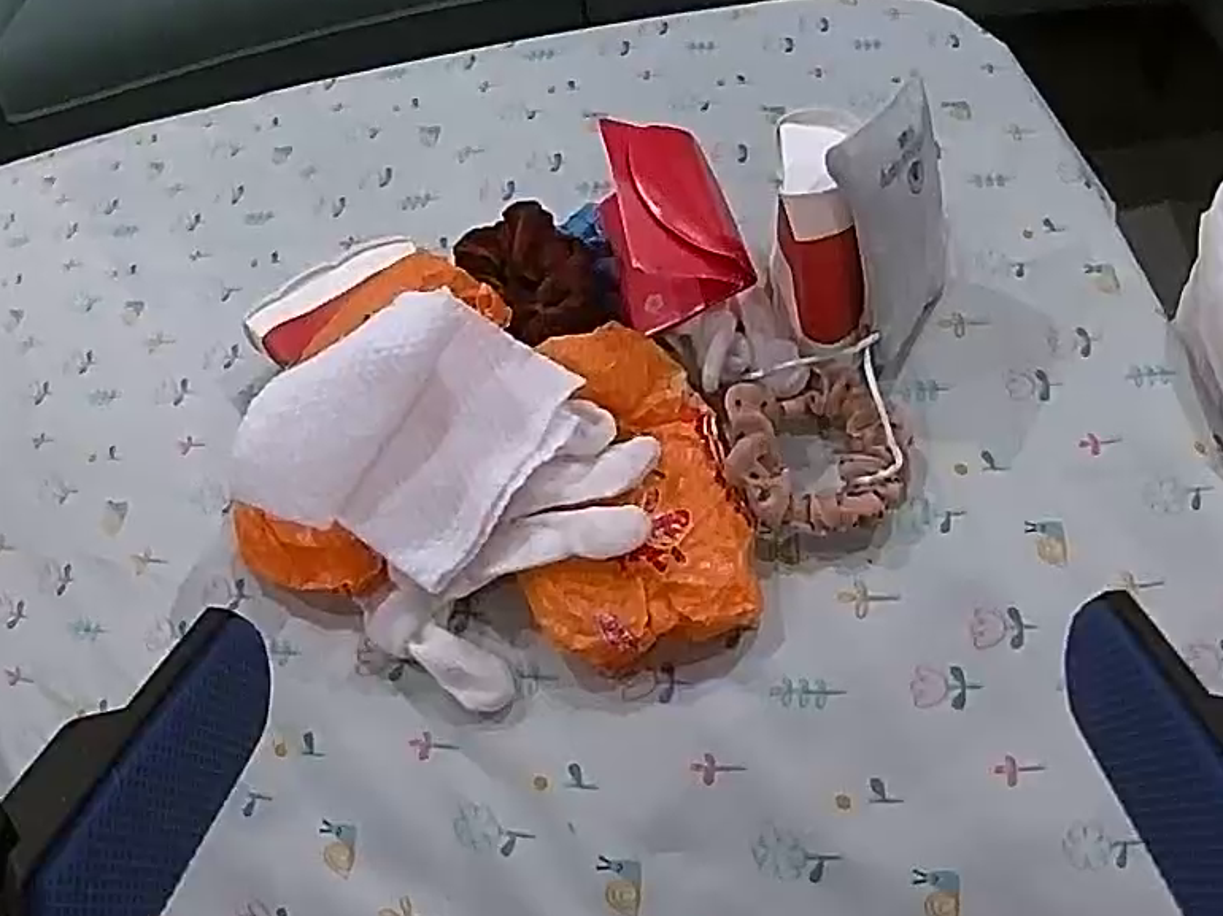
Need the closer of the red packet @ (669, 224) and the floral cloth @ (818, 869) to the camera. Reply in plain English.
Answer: Between the floral cloth @ (818, 869) and the red packet @ (669, 224), the nearer to the camera turns out to be the floral cloth.
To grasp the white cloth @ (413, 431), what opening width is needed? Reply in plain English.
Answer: For the white cloth @ (413, 431), the width is 8.8 centimeters.
